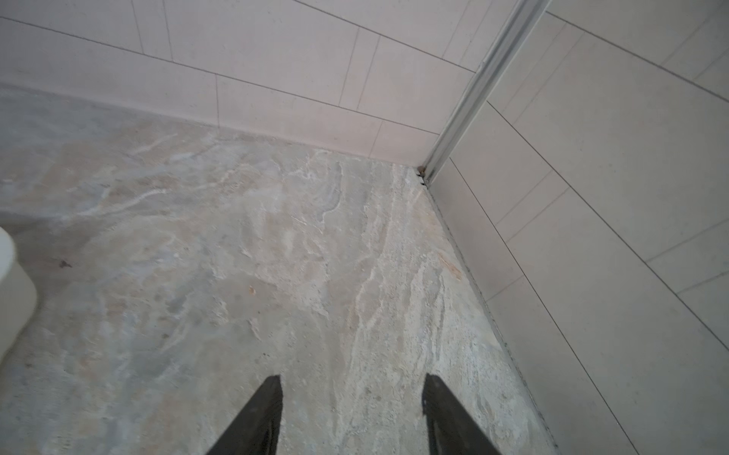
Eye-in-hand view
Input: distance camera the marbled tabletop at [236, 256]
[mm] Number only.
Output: 320
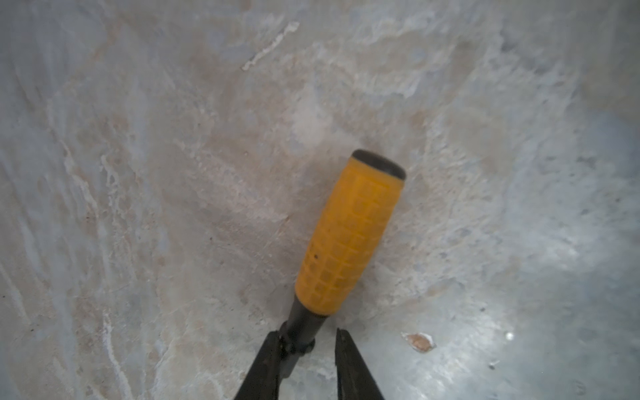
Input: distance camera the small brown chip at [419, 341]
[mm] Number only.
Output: 95
